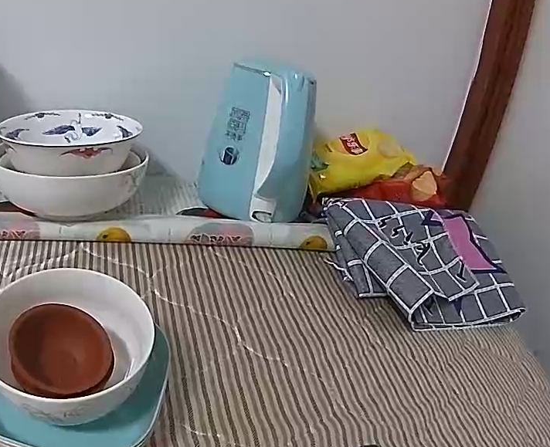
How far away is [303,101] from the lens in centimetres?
51.9

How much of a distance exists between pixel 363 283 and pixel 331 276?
0.145 ft

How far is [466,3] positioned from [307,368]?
0.69 meters

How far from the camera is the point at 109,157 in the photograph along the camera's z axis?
50.4 centimetres

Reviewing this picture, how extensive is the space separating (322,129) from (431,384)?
449mm

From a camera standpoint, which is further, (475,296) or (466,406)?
(475,296)

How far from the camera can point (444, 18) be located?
2.426 feet

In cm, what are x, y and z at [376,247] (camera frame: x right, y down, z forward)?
(11.8, 2.4, 54.3)

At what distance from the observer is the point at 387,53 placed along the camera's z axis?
73.9cm

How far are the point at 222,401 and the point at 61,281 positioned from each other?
16.2 cm

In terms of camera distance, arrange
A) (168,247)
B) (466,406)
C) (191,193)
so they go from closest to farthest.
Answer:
(466,406)
(168,247)
(191,193)

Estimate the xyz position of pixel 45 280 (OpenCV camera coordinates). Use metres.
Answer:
(-0.167, 0.039, 0.318)

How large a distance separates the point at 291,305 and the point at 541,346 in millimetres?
477

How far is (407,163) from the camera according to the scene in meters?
0.70

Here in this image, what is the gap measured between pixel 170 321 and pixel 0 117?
402 mm

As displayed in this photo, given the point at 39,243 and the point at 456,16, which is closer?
the point at 39,243

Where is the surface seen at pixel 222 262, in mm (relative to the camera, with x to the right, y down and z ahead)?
(-60, 44, 540)

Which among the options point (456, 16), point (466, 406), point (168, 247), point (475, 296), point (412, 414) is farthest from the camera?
point (456, 16)

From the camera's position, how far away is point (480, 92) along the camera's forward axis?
0.80 metres

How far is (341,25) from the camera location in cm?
69.2

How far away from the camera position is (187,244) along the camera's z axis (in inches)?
21.51

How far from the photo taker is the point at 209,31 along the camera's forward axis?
633mm

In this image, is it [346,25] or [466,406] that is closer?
[466,406]
